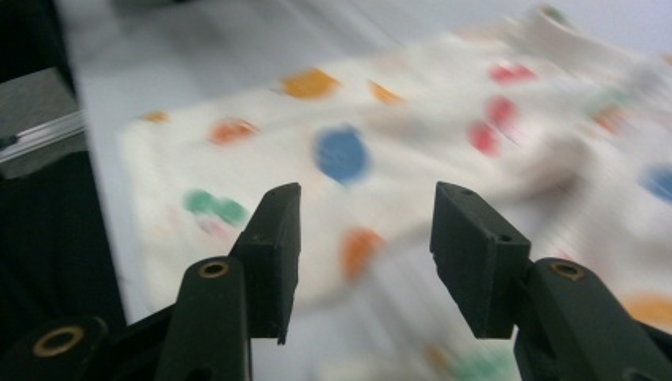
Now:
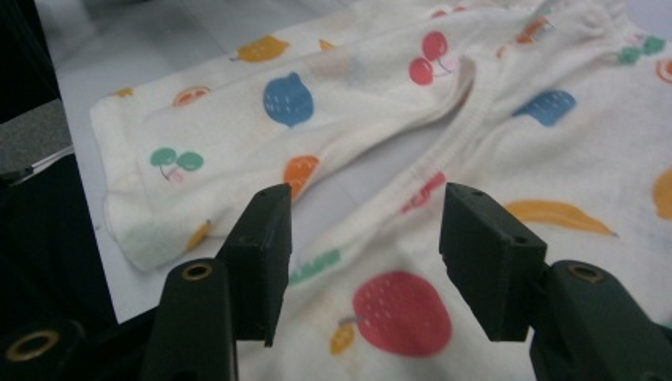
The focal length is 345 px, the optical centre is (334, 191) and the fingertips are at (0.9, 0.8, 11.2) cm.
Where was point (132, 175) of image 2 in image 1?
[165, 221]
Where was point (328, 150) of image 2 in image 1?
[385, 219]
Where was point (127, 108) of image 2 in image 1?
[159, 137]
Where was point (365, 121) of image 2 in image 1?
[425, 190]
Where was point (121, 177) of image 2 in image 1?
[153, 222]
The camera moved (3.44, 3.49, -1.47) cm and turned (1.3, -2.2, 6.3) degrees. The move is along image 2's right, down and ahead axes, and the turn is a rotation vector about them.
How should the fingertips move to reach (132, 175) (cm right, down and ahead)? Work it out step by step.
In image 1: (165, 221)
Lens distortion: small
Corrected for the turn = (165, 221) rotated by (-1.3, 2.2, -6.3) degrees = (185, 246)
Disparity in y = 246 − 175 = 71 px
Pixels from centre = 246 − 191 = 55 px
Depth = (focal length × move down − pixels from centre × move ahead) / disparity = (345 × 3.49 − 55 × (-1.47)) / 71 = (1204.05 − (-80.85)) / 71 = 1284.9 / 71 = 18.1 cm
Right of the camera = (x − centre x) × depth / focal length = (132 − 334) × 18.1 / 345 = -10.6 cm
Down from the camera = (y − centre y) × depth / focal length = (175 − 191) × 18.1 / 345 = -0.8 cm
From the fingertips = (right, down, depth) − fingertips = (-10.6, -0.8, 18.1) − (0.9, 0.8, 11.2) = (-11.5, -1.6, 6.9) cm
If I closed now, would that point be between the fingertips? no
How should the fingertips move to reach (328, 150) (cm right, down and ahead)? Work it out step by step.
In image 1: (385, 219)
Lens distortion: small
Corrected for the turn = (385, 219) rotated by (-1.3, 2.2, -6.3) degrees = (402, 221)
Disparity in x = 402 − 328 = 74 px
Pixels from centre = 402 − 334 = 68 px
Depth = (focal length × move right − pixels from centre × move ahead) / disparity = (345 × 3.44 − 68 × (-1.47)) / 74 = (1186.8 − (-99.96)) / 74 = 1286.76 / 74 = 17.4 cm
Right of the camera = (x − centre x) × depth / focal length = (328 − 334) × 17.4 / 345 = -0.3 cm
Down from the camera = (y − centre y) × depth / focal length = (150 − 191) × 17.4 / 345 = -2.1 cm
From the fingertips = (right, down, depth) − fingertips = (-0.3, -2.1, 17.4) − (0.9, 0.8, 11.2) = (-1.2, -2.9, 6.2) cm
If I closed now, would that point be between the fingertips? no
